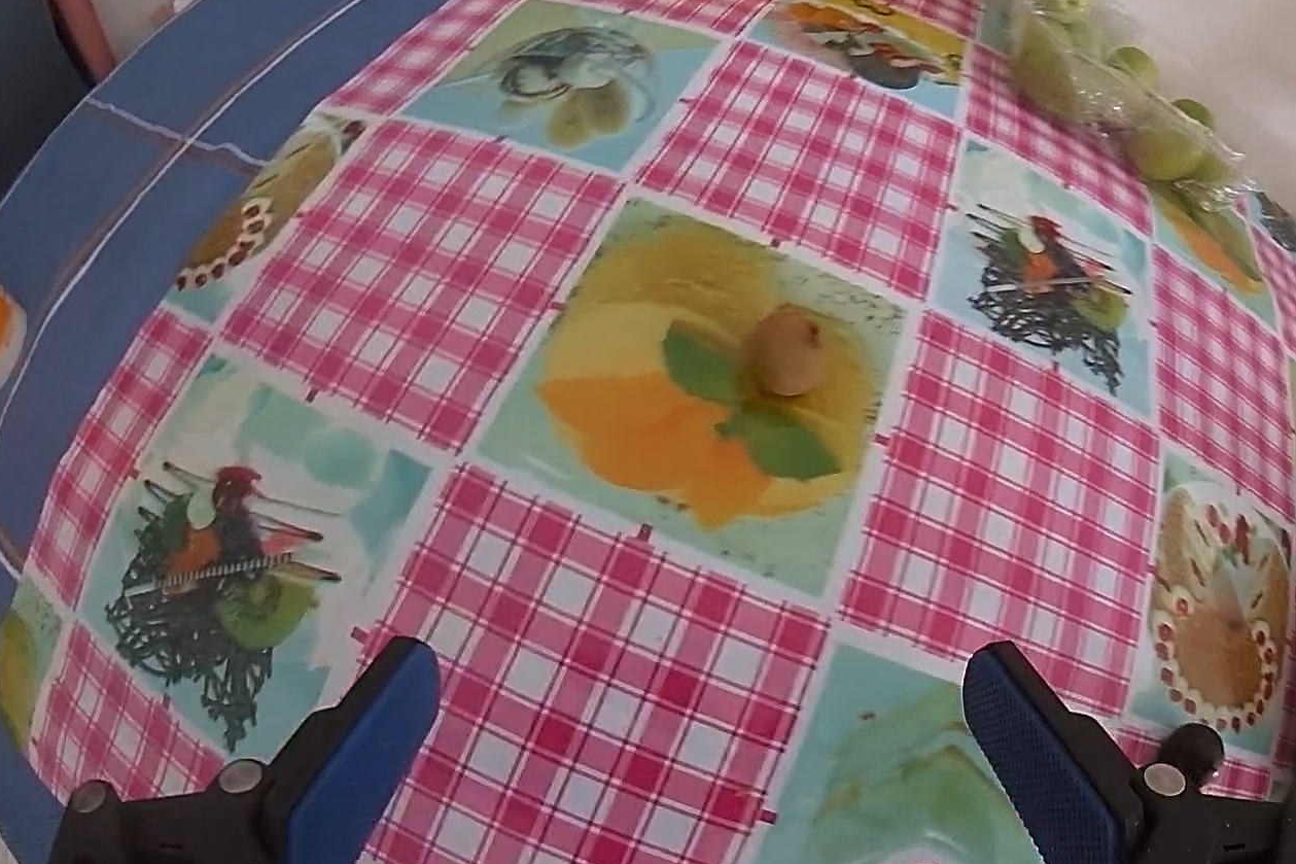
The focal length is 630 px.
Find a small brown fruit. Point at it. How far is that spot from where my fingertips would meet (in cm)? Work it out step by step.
Where the fingertips would meet: at (695, 621), depth ≈ 13.1 cm
Small brown fruit: at (785, 347), depth ≈ 19.2 cm
Ahead = object depth - fingertip depth = 19.2 - 13.1 = 6.1 cm
Right of the fingertips ≈ 2.8 cm
Down from the fingertips ≈ -6.8 cm
Distance = √(ahead² + right² + down²) = √(6.1² + 2.8² + (-6.8)²) = 9.6 cm
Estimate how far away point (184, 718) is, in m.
0.144
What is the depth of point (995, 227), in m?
0.254
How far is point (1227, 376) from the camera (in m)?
0.247
